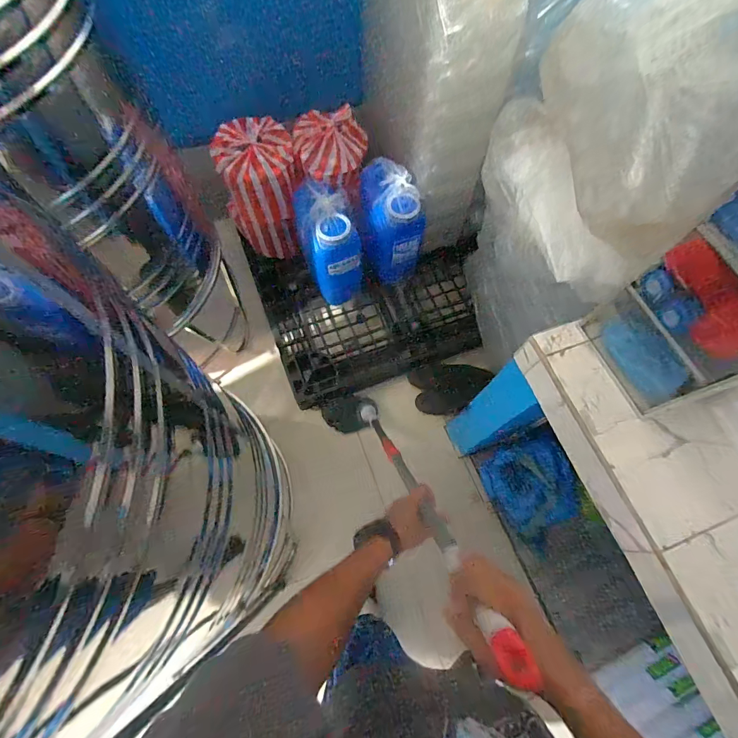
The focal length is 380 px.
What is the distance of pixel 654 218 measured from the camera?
2.154ft

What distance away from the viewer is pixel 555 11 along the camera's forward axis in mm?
969

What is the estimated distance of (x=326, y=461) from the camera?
6.335 ft

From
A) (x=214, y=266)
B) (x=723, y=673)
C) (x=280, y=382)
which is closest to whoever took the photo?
(x=723, y=673)

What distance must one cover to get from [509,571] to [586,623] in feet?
0.990

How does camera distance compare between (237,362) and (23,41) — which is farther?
(237,362)

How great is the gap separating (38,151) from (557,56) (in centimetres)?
113.4

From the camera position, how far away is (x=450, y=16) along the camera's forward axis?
91.9 cm

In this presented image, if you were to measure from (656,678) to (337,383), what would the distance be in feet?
5.059

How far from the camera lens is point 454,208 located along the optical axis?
148.2 cm

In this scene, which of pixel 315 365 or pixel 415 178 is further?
pixel 315 365

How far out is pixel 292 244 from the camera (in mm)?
1659

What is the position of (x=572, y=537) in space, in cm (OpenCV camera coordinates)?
(76.0, 63.0, 143.1)

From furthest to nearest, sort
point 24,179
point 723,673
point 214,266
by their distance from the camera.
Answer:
point 214,266 → point 24,179 → point 723,673

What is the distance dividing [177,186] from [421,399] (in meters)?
1.254

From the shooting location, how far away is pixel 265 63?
1.428 metres

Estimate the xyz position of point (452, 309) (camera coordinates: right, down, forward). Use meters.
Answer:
(0.376, -0.265, 1.716)

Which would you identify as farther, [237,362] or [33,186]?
[237,362]

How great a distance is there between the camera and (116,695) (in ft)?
1.501

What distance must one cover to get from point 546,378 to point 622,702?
1347 millimetres

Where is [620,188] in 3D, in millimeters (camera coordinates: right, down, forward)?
(425, -305, 646)

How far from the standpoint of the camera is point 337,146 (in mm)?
1462

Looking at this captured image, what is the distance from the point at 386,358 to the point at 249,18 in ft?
4.416
